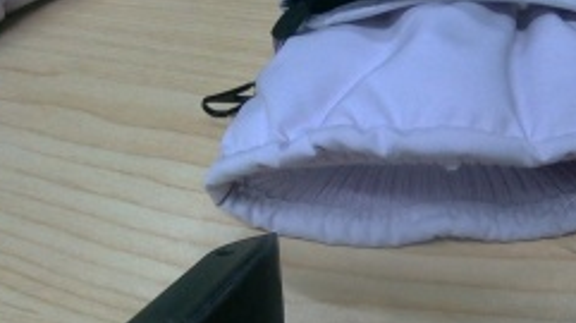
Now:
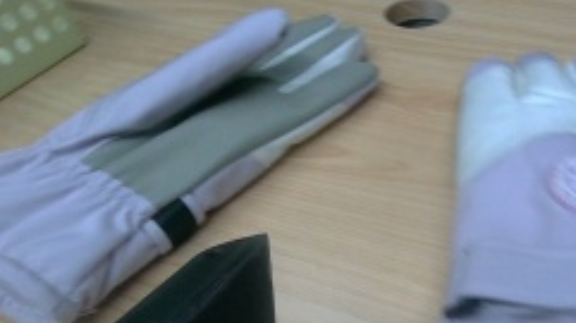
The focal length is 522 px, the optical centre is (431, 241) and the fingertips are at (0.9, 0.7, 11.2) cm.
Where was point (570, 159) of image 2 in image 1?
out of view
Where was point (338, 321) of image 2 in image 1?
[168, 99]
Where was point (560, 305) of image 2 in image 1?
out of view
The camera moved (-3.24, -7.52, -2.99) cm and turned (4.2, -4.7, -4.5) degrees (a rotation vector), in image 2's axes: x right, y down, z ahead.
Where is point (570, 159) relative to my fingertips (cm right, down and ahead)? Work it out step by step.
Match in image 1: out of view, so can't triangulate
Depth by eye ≈ 21.7 cm
Right of the camera = (x - centre x) · depth / focal length = (570 - 431) · 21.7 / 522 = 5.8 cm
Down from the camera = (y - centre y) · depth / focal length = (159 - 241) · 21.7 / 522 = -3.4 cm
From the fingertips = (right, down, depth) - fingertips = (5.8, -3.4, 21.7) - (0.9, 0.7, 11.2) = (4.9, -4.1, 10.5) cm
Between the fingers? no
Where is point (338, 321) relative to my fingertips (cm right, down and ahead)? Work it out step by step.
Match in image 1: (168, 99)
Lens distortion: small
Corrected for the turn = (168, 99) rotated by (-4.2, 4.7, 4.5) degrees = (233, 126)
Parallax in y = 126 - 321 = -195 px
Pixels from centre = 126 - 241 = -115 px
Depth = (focal length · move down - pixels from centre · move ahead) / parallax = (522 · (-7.52) - (-115) · (-2.99)) / (-195) = (-3925.44 - 343.85) / (-195) = -4269.29 / (-195) = 21.9 cm
Right of the camera = (x - centre x) · depth / focal length = (338 - 431) · 21.9 / 522 = -3.9 cm
Down from the camera = (y - centre y) · depth / focal length = (321 - 241) · 21.9 / 522 = 3.4 cm
From the fingertips = (right, down, depth) - fingertips = (-3.9, 3.4, 21.9) - (0.9, 0.7, 11.2) = (-4.8, 2.7, 10.7) cm
Between the fingers? no
